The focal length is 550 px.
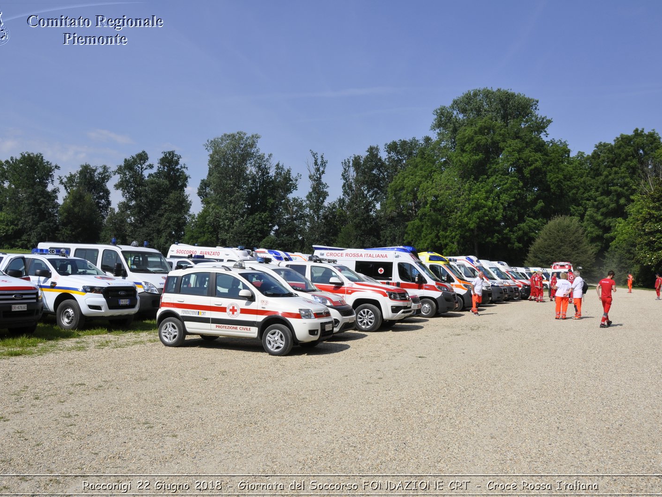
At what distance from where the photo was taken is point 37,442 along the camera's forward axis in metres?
5.39

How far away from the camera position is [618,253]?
58.1 meters

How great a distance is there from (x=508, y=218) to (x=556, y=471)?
54399 mm

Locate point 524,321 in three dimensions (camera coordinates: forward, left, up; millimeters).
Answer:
(18043, -6382, -2414)

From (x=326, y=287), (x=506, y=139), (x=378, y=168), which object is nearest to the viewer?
(x=326, y=287)

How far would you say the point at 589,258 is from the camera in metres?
55.7

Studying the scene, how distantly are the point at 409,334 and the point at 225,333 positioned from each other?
5.42 meters

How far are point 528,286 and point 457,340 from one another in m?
20.5

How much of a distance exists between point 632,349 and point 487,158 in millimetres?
46504

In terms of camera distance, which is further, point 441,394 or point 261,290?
point 261,290

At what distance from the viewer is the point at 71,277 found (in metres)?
13.7

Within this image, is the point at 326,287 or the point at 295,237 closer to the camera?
the point at 326,287

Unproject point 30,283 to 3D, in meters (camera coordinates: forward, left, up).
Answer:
(12.18, 6.57, -0.77)

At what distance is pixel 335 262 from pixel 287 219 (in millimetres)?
44337

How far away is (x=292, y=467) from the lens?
4.74 metres

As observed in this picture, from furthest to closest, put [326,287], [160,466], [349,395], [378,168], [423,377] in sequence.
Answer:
1. [378,168]
2. [326,287]
3. [423,377]
4. [349,395]
5. [160,466]

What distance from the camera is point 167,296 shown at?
465 inches

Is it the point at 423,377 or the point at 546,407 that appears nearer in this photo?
the point at 546,407

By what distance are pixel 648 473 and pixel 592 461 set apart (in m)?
0.44

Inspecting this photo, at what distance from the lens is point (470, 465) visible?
188 inches

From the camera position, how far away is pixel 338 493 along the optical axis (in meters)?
4.27

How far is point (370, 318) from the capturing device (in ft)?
50.6

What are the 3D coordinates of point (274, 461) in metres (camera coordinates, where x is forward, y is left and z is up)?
(4.88, 0.50, -1.88)
